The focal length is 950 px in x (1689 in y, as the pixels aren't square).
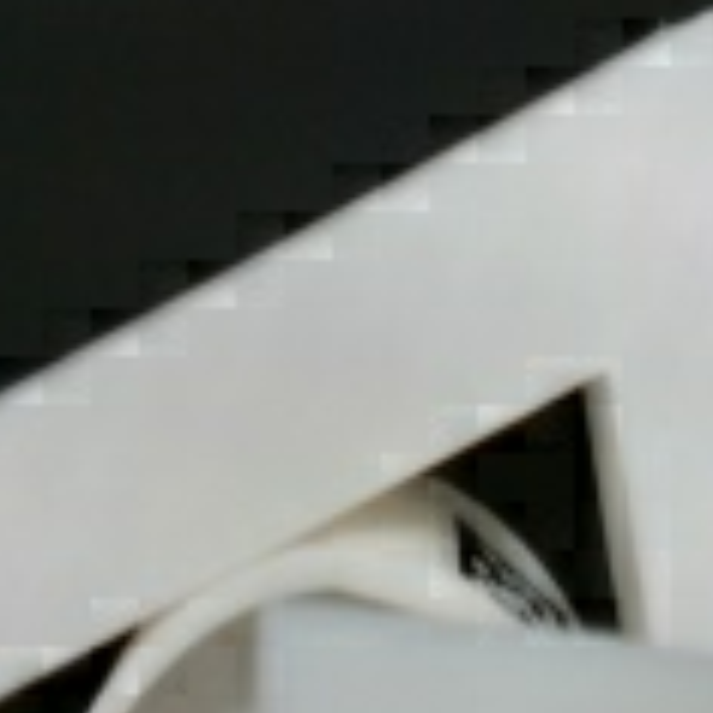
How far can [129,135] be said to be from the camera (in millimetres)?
148

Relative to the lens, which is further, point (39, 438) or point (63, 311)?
point (63, 311)

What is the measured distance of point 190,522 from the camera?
12.3cm

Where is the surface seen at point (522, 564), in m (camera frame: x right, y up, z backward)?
(0.025, -0.018, -0.142)

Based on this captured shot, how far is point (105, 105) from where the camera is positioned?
14.8 cm

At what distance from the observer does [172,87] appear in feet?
0.484

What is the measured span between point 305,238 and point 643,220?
42 millimetres

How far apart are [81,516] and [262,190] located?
0.133 feet

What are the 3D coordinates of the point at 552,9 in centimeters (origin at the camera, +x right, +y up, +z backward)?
(2.9, 2.9, -14.2)

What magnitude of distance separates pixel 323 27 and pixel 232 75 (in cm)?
1.4

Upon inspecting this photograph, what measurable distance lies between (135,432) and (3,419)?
0.016 m

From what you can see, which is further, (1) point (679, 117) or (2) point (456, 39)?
(2) point (456, 39)

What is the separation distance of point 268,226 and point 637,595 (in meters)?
0.063

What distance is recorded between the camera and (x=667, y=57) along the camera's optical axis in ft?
0.377

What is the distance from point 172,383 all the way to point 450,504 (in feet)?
0.143

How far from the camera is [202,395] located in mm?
121

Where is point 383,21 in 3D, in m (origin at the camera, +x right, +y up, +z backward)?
(0.004, 0.028, -0.144)

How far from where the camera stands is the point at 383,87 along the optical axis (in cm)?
14.5

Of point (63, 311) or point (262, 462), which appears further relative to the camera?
point (63, 311)

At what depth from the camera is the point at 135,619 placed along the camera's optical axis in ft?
0.408

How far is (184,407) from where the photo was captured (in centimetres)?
12.1
